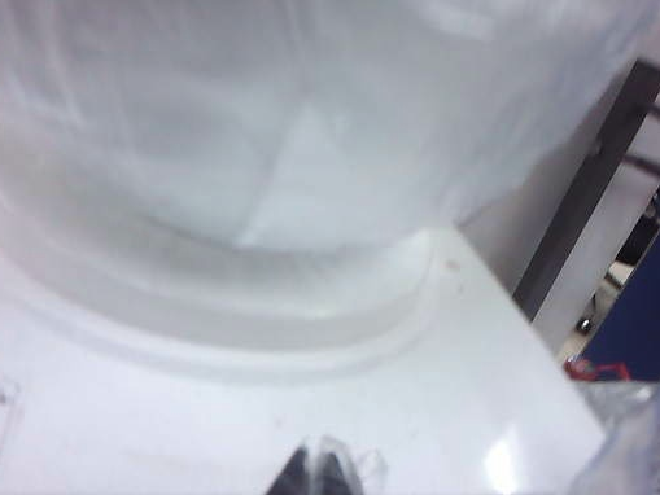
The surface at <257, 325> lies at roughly 204 millimetres from the camera.
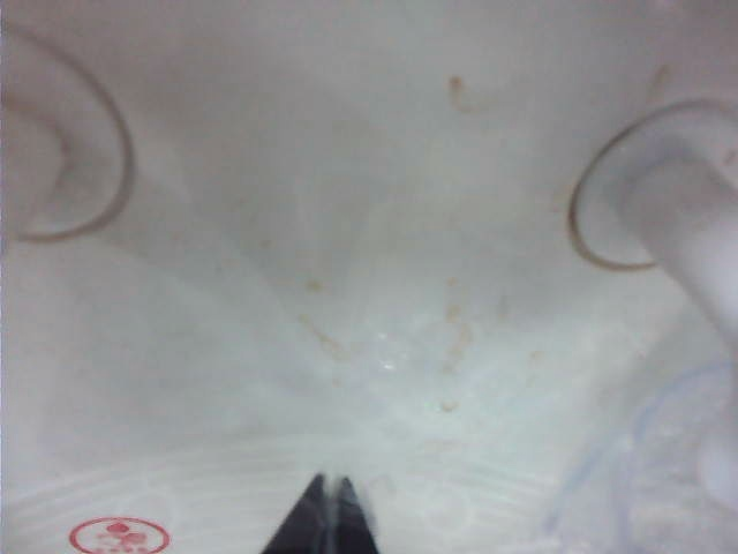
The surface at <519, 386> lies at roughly 120 millimetres from the camera.
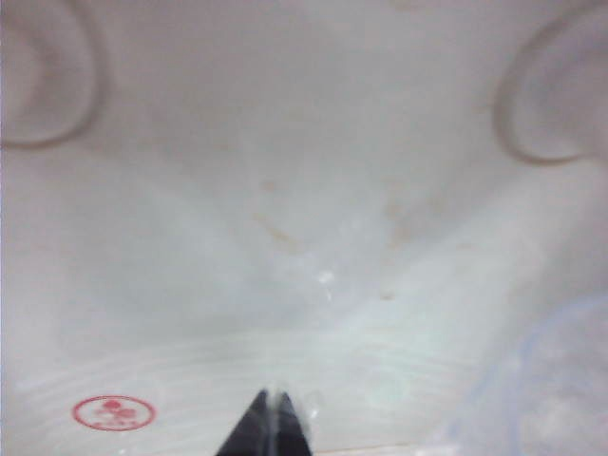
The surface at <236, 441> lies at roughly 79 millimetres from the camera.
